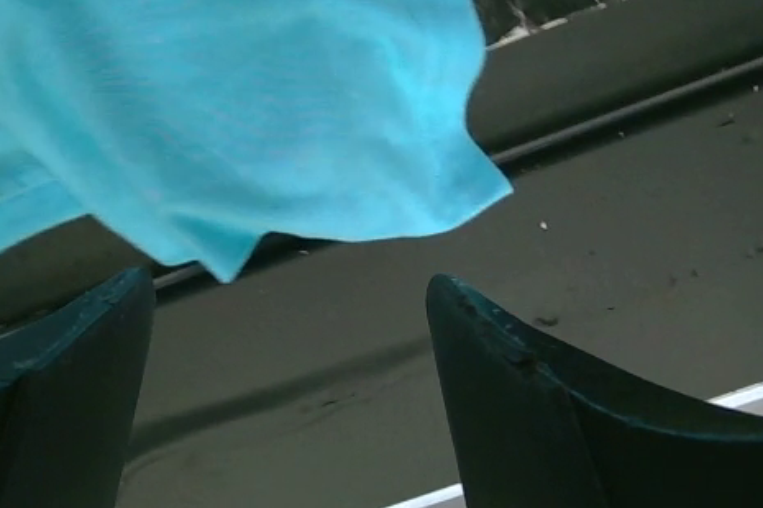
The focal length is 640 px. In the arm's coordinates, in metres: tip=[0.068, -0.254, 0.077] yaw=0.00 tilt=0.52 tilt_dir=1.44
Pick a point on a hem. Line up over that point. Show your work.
Hem: at (13, 220)
Spot straight below the gripper: (277, 211)
Gap right in the picture ≈ -0.082 m
Gap up in the picture ≈ -0.003 m
Picture right, in the arm's axes = (cos(yaw), sin(yaw)) = (cos(0.00), sin(0.00)) = (1.000, 0.000)
Picture up, in the arm's axes = (-sin(yaw), cos(yaw)) = (0.000, 1.000)
Move = gap right × picture right + gap up × picture up = -0.082 × (1.000, 0.000) + (-0.003) × (0.000, 1.000) = (-0.082, -0.003) m
Target = tip + move = (0.068, -0.254) + (-0.082, -0.003) = (-0.014, -0.257) m
Distance to move = √((-0.082)² + (-0.003)²) = 0.082 m
Lined up before the move (within 0.02 m)? 0.082 ≥ 0.02, so no
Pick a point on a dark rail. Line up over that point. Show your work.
Dark rail: at (624, 141)
Spot straight below the gripper: (277, 211)
Gap right in the picture ≈ 0.115 m
Gap up in the picture ≈ 0.020 m
Picture right, in the arm's axes = (cos(yaw), sin(yaw)) = (cos(0.00), sin(0.00)) = (1.000, 0.000)
Picture up, in the arm's axes = (-sin(yaw), cos(yaw)) = (0.000, 1.000)
Move = gap right × picture right + gap up × picture up = 0.115 × (1.000, 0.000) + 0.020 × (0.000, 1.000) = (0.115, 0.020) m
Target = tip + move = (0.068, -0.254) + (0.115, 0.020) = (0.183, -0.234) m
Distance to move = √(0.115² + 0.020²) = 0.117 m
Lined up before the move (within 0.02 m)? 0.117 ≥ 0.02, so no
